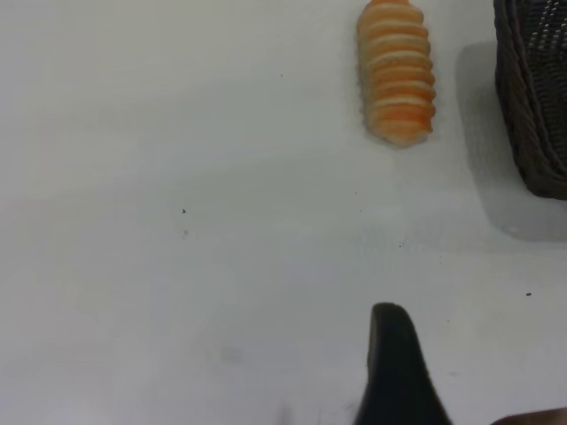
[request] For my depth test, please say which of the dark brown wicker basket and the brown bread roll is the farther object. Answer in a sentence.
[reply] Of the dark brown wicker basket and the brown bread roll, the camera is farther from the brown bread roll.
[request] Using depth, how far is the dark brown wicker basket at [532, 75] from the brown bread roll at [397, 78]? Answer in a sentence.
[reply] The vector from the dark brown wicker basket at [532, 75] to the brown bread roll at [397, 78] has a length of 11.2 centimeters.
